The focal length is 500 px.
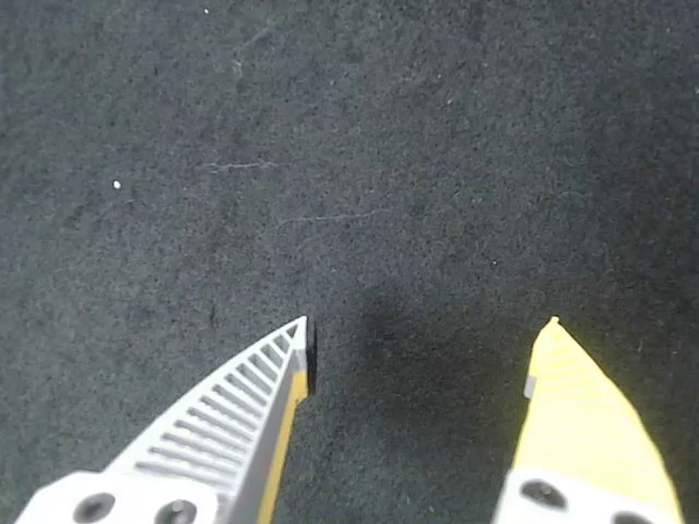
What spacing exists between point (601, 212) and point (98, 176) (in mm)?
148

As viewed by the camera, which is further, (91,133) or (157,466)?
(91,133)

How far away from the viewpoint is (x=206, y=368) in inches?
5.82

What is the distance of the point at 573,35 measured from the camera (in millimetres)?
143

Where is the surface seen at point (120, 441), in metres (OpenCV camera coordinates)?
(-0.065, 0.056, 0.149)

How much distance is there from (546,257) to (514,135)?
0.118ft

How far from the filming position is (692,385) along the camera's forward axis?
139 mm

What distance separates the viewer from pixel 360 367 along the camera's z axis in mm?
145

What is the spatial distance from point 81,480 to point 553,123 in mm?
141

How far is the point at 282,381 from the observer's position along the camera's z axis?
4.01 inches

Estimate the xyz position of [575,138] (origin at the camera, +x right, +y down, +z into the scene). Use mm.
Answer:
(68, -34, 142)

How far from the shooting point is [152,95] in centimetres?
15.0

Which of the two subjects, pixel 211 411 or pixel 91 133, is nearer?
pixel 211 411

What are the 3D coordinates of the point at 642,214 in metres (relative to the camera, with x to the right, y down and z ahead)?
(0.086, -0.012, 0.141)

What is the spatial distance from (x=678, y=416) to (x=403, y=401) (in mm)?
77

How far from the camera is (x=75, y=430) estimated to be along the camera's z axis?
0.492ft

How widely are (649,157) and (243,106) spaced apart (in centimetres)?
11.8

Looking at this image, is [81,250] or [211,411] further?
[81,250]

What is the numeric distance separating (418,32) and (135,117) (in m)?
0.088

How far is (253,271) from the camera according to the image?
14.7 centimetres

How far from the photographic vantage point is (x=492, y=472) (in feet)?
0.466
